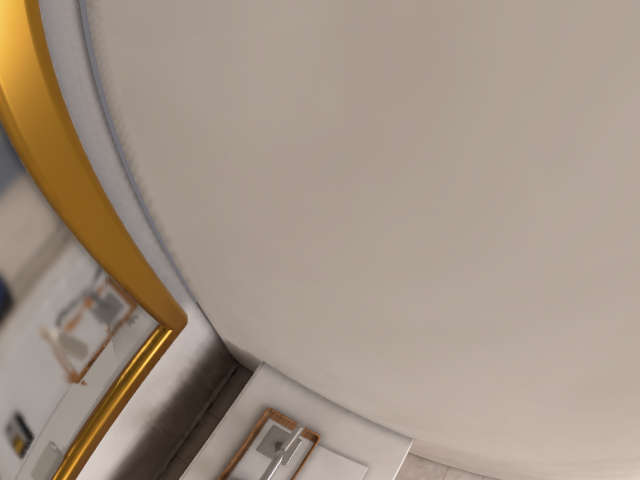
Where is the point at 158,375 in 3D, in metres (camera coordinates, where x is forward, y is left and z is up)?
(0.600, 0.441, -0.370)

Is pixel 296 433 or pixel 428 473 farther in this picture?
pixel 428 473

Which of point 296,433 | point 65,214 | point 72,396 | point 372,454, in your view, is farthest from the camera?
point 372,454

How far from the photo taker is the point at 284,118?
12.0 cm

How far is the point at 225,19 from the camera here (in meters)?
0.091

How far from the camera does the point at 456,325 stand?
165mm

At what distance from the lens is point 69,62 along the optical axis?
135mm

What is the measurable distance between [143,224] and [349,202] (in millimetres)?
348

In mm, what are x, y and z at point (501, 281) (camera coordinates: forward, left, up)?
(120, -93, -21)

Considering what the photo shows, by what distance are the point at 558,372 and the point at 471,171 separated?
186mm

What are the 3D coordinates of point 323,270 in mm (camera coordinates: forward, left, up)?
(200, -3, -22)

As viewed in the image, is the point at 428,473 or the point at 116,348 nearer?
the point at 116,348

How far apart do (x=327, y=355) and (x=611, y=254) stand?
1.144 feet

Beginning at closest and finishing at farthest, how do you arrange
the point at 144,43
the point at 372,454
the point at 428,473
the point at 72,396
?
the point at 144,43 < the point at 72,396 < the point at 372,454 < the point at 428,473

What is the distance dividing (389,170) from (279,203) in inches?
3.12

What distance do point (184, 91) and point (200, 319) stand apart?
702 mm

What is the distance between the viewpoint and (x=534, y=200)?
0.084 meters

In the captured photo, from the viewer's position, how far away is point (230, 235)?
0.791 ft

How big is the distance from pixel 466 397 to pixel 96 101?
0.508m

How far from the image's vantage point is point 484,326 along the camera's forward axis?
0.493 ft

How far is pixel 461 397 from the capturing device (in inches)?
9.98

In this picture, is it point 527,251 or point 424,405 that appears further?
point 424,405

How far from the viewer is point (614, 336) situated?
9.0cm
